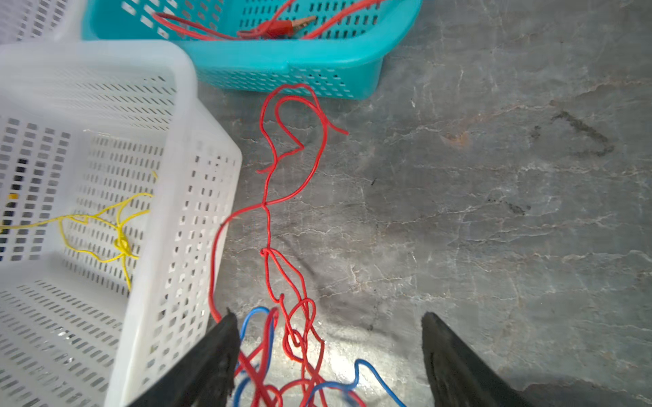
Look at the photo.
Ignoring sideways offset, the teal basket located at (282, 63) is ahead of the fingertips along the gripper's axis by 8 cm.
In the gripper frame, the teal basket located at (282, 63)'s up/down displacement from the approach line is 9 cm up.
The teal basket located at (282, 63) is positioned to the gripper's left.
